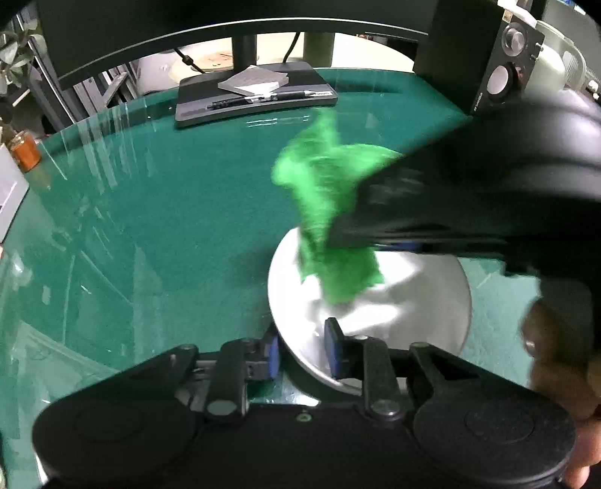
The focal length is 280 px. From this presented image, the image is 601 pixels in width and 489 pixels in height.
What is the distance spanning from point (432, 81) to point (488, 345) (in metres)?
0.52

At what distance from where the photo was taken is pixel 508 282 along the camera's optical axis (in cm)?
21.7

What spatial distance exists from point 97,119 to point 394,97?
515 millimetres

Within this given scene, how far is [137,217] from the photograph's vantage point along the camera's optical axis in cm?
23.3

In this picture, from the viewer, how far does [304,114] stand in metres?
0.34

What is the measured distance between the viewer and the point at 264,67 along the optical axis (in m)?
0.39

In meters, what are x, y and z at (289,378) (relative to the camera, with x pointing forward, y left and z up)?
(0.171, 0.011, -0.072)

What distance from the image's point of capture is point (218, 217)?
0.774ft

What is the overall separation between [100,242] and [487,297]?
35.6 cm

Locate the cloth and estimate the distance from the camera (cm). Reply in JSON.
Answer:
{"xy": [316, 210], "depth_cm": 15.7}

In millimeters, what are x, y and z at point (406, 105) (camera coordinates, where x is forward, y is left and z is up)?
(382, -163, 257)

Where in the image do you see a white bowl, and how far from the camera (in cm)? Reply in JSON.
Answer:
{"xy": [394, 312], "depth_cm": 17.7}

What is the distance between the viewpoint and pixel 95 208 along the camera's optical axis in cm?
23.8

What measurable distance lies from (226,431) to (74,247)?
0.27 meters

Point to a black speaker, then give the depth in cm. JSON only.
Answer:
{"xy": [496, 64], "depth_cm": 30.0}

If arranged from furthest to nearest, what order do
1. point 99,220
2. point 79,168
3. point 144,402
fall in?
point 79,168 → point 99,220 → point 144,402

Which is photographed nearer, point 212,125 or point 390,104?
point 212,125

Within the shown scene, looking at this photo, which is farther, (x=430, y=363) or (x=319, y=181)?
(x=319, y=181)

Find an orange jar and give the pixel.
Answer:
(24, 151)

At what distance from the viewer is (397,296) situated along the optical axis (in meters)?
0.18

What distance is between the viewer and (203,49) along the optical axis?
65.7 centimetres
